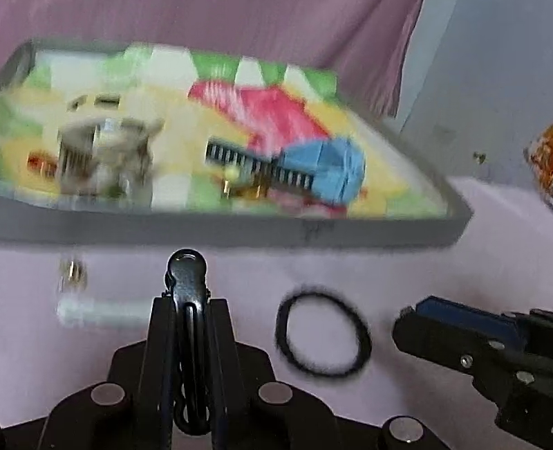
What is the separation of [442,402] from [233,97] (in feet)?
1.07

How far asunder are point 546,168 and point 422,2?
61.5cm

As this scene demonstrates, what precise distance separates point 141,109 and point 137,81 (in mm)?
51

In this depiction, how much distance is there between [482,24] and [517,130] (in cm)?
38.4

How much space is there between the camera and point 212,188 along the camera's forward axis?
27.0 centimetres

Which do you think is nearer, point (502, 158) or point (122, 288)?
point (122, 288)

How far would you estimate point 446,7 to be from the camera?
1279 millimetres

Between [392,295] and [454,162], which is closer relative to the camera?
[392,295]

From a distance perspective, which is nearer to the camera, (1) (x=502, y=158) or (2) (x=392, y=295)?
(2) (x=392, y=295)

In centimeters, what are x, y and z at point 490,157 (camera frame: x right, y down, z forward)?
(69.6, -20.0, 123.2)

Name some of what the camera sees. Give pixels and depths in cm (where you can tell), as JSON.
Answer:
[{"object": "black clip", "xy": [189, 282], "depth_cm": 12.8}, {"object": "hair tie", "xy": [323, 331]}]

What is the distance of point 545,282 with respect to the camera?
37.1 centimetres

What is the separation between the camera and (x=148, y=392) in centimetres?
7.6

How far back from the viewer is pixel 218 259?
229mm

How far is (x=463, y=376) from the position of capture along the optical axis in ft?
0.76

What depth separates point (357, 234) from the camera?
267 mm

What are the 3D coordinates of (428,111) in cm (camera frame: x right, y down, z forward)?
(57.0, -39.8, 145.6)

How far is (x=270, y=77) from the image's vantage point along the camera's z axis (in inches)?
17.32
